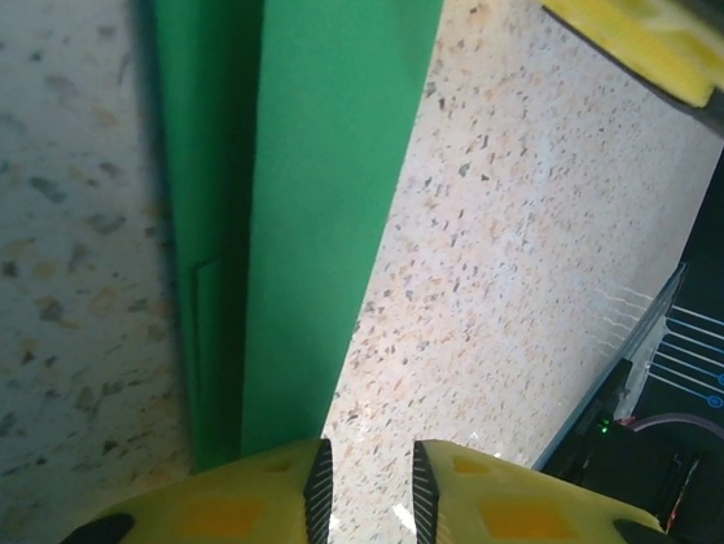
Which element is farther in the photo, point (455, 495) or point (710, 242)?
point (710, 242)

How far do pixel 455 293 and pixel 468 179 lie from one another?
0.034 metres

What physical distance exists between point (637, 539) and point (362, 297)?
58mm

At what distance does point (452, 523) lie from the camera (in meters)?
0.060

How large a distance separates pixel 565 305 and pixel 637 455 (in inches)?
8.40

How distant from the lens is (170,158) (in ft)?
0.206

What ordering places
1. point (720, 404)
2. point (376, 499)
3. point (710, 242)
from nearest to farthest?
point (376, 499) < point (710, 242) < point (720, 404)

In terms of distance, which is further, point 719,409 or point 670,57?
point 719,409

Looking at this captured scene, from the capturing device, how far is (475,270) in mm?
147

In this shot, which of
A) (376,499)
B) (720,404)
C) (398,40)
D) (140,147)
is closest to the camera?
(140,147)

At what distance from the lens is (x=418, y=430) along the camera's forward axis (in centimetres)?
15.8

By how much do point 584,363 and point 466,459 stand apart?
28.7 cm

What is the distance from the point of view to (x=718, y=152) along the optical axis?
46.2 cm

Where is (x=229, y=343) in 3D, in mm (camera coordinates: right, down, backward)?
(-21, 11, -79)

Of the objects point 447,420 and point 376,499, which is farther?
point 447,420

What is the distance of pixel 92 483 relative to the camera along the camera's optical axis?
0.072 meters

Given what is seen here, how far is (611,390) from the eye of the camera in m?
0.430

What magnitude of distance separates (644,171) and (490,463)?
0.802ft

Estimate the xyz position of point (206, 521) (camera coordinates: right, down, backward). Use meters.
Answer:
(-0.019, 0.031, -0.062)

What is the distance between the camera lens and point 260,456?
80 millimetres

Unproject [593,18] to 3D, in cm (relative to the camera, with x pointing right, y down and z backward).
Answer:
(4.0, -4.4, -8.6)

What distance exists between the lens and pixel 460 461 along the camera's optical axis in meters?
0.078
